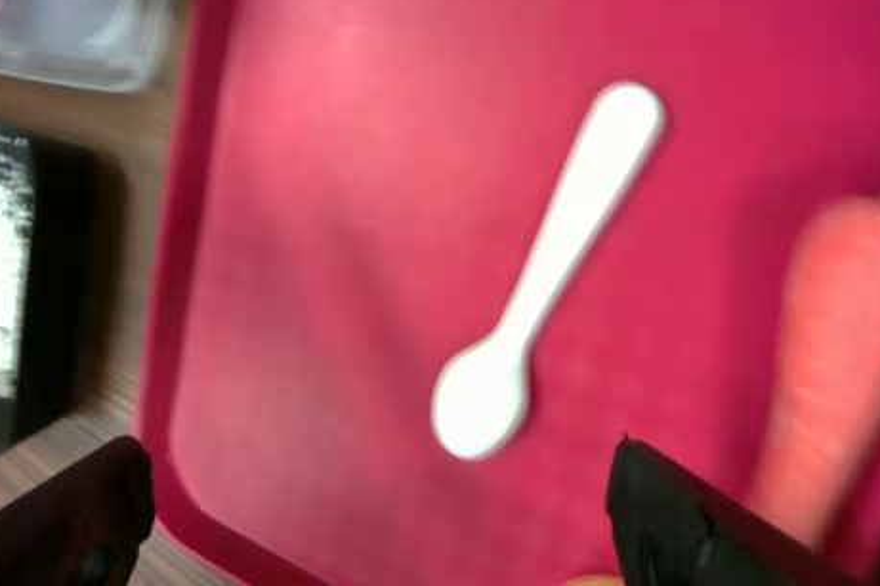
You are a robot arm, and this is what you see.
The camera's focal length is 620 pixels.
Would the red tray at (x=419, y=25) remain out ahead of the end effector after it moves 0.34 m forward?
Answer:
no
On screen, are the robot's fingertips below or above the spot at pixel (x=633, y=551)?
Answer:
above
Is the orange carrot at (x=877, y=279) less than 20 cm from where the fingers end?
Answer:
yes
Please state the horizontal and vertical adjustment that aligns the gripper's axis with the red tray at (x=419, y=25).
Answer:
right by 1.6 cm, up by 4.6 cm
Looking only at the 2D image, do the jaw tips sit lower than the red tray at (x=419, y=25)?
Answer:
yes
